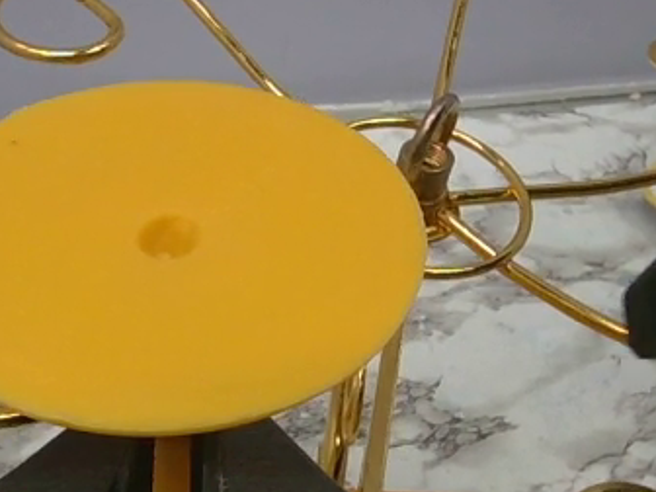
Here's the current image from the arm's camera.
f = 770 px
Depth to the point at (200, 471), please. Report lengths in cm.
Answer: 8.4 cm
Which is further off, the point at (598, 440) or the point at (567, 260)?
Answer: the point at (567, 260)
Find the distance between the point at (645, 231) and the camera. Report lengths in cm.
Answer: 67.4 cm
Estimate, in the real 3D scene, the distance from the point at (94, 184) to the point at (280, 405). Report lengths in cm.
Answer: 4.6 cm
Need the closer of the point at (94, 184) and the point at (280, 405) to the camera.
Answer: the point at (280, 405)
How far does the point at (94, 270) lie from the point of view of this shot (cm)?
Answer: 9.6 cm
